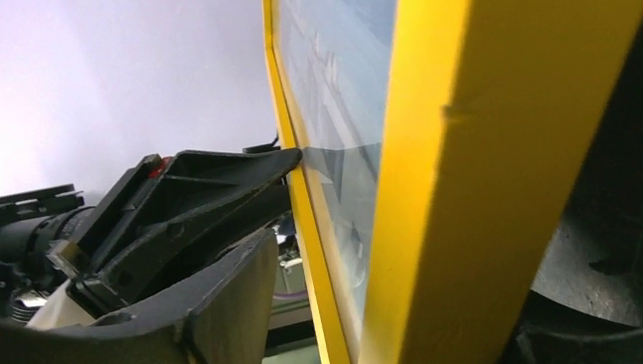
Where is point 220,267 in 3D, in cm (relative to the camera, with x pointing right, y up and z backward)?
(-2.5, -2.1, -10.7)

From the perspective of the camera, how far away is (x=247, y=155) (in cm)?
26.6

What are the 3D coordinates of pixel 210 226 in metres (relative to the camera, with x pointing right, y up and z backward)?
(-0.060, -0.024, -0.237)

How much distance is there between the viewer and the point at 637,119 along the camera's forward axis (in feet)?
0.267

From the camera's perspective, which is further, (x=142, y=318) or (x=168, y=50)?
(x=168, y=50)

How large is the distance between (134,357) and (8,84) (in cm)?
95.3

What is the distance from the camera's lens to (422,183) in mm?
50

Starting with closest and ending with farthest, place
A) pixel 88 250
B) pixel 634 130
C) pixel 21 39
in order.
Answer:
1. pixel 634 130
2. pixel 88 250
3. pixel 21 39

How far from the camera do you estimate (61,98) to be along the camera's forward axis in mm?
841

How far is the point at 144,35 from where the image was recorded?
0.809m

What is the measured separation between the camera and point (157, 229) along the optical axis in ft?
0.732

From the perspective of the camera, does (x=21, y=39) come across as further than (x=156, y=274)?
Yes

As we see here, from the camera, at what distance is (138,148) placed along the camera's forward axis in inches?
35.56

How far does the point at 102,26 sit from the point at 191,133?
0.245m

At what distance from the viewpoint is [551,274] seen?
0.406 ft

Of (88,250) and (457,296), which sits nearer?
(457,296)

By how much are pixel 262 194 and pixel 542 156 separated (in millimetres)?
217

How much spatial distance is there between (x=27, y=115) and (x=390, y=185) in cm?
97.3

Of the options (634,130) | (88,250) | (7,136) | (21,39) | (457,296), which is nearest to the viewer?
(457,296)

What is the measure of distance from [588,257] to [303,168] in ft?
0.568

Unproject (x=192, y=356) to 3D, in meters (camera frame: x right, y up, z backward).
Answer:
(-0.021, -0.028, -0.070)

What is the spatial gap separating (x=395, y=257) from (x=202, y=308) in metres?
0.039

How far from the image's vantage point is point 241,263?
0.108 metres
